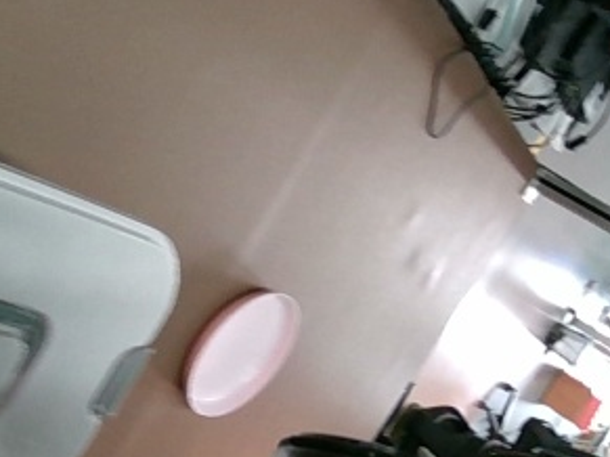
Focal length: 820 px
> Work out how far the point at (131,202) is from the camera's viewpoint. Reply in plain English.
From the lens, the point at (131,202) is about 77.7 centimetres away.
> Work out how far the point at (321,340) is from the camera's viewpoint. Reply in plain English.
From the lens, the point at (321,340) is about 123.3 centimetres away.
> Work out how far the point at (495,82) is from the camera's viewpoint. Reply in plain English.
From the lens, the point at (495,82) is about 123.5 centimetres away.
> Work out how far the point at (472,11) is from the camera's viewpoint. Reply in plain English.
From the lens, the point at (472,11) is about 107.5 centimetres away.
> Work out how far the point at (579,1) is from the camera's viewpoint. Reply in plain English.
From the lens, the point at (579,1) is about 113.1 centimetres away.
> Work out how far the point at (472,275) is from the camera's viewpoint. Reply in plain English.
From the lens, the point at (472,275) is about 160.2 centimetres away.
